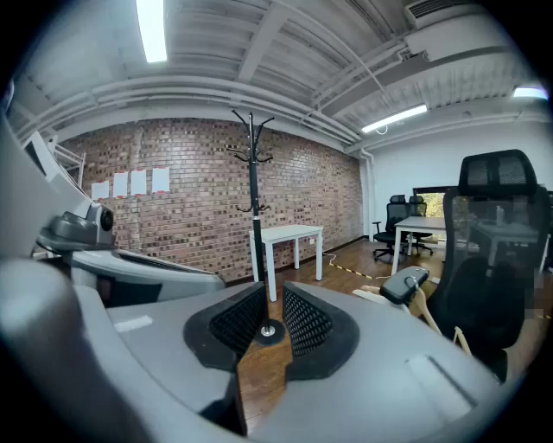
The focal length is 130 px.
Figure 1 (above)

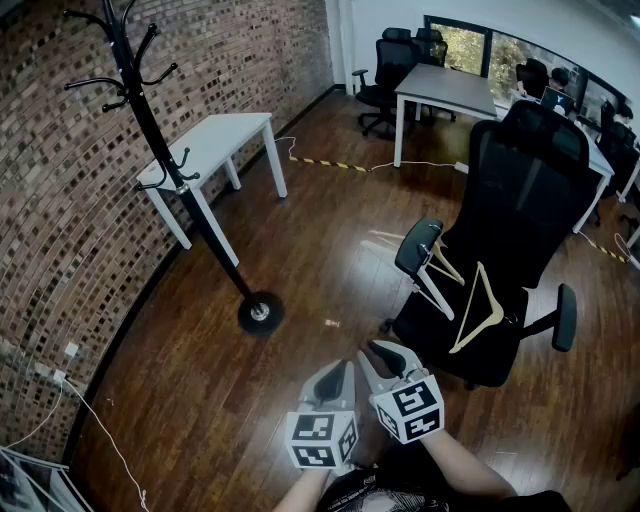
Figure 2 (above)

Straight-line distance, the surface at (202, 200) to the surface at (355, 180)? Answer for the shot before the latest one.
370 cm
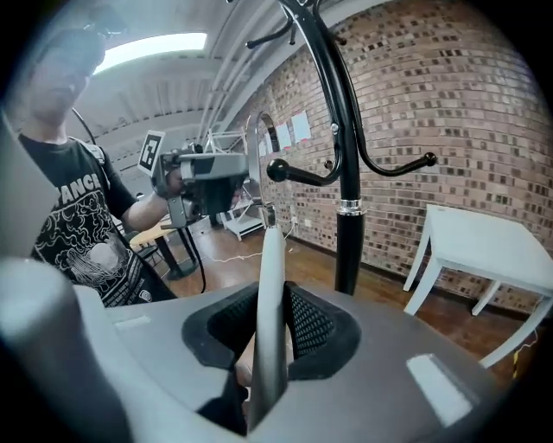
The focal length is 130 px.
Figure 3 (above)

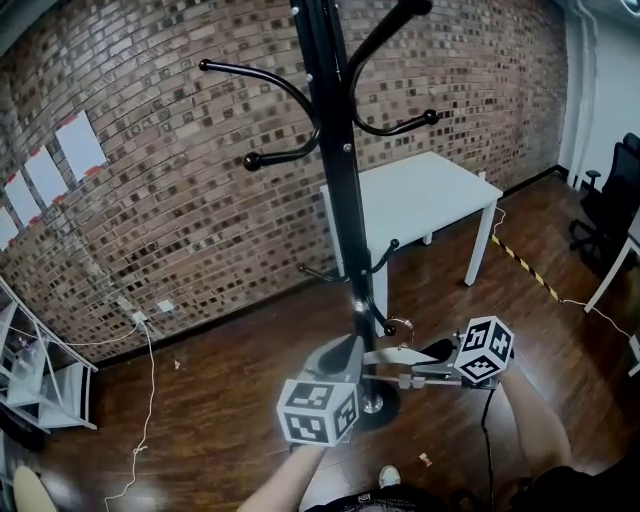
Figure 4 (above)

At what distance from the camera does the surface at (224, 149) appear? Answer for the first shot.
159 cm
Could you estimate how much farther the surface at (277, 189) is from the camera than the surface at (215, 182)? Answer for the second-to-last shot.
173 cm
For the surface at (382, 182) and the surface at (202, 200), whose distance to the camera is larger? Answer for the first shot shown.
The surface at (382, 182)
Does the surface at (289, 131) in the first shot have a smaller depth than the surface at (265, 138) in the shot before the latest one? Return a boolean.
False
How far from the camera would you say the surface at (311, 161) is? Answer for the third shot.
127 cm
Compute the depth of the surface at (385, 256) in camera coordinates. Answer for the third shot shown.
95 cm
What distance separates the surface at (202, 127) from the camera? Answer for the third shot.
263 cm
